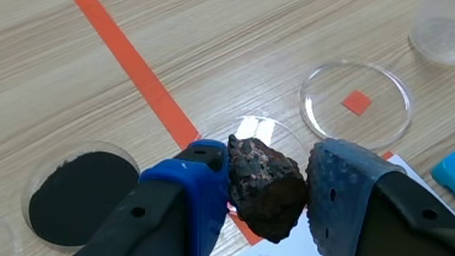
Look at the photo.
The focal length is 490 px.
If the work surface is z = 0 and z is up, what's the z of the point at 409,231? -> Measured up from the work surface, the point at 409,231 is at 22.6 centimetres.
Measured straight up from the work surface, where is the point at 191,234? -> The point at 191,234 is 20.7 centimetres above the work surface.
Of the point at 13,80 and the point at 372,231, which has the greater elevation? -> Of the point at 13,80 and the point at 372,231, the point at 372,231 is higher.
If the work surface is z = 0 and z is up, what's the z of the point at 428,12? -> The point at 428,12 is 4.2 centimetres above the work surface.
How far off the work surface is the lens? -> The lens's height over the work surface is 31.5 centimetres.
